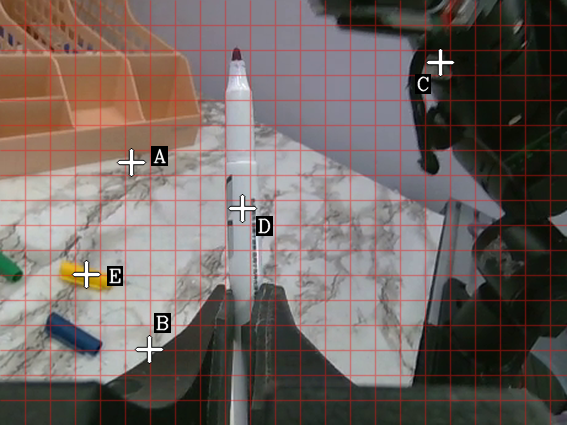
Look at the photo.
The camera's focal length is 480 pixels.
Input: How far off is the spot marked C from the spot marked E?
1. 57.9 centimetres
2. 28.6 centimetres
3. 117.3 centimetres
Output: 2.
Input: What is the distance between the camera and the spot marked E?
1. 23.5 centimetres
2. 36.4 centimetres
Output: 2.
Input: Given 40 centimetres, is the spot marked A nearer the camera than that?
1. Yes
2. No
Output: 2.
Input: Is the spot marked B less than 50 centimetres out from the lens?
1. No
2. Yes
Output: 2.
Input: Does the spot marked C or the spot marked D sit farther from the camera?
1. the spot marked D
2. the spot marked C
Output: 2.
